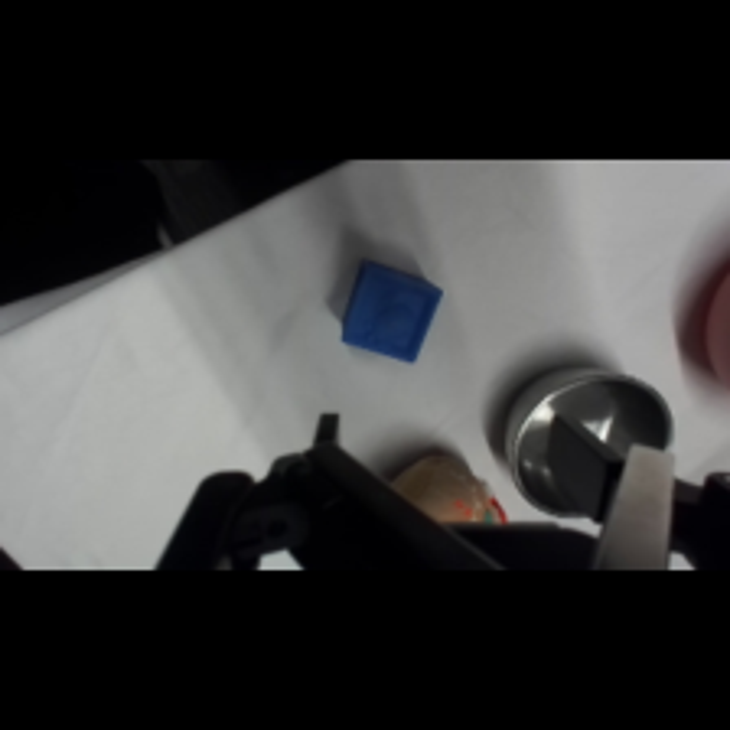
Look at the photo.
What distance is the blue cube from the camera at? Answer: 10.7 in
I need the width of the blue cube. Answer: 2.3 in
